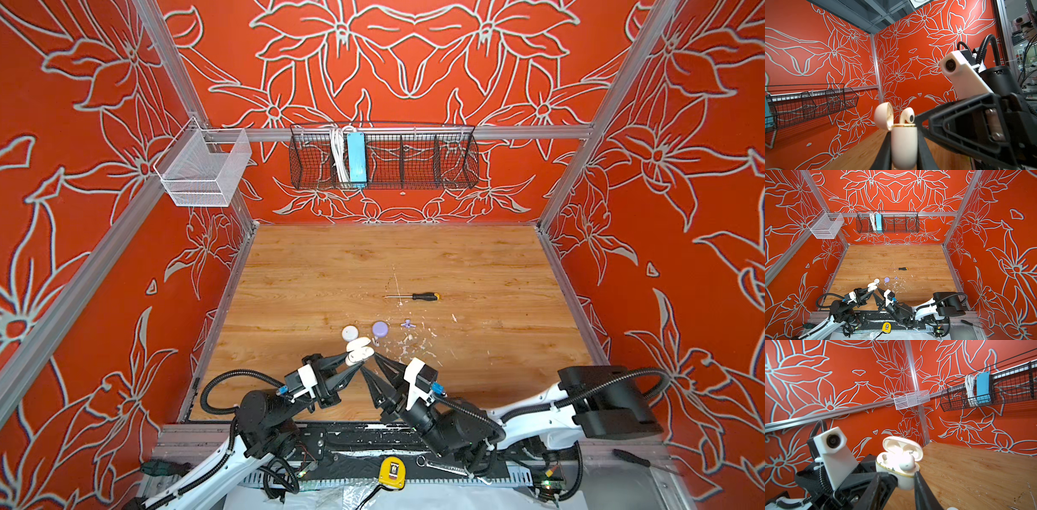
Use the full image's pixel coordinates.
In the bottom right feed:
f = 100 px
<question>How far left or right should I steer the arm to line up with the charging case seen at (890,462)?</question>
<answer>Left by 0.3 in.</answer>
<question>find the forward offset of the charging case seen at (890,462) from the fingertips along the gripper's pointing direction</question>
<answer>0.7 in.</answer>
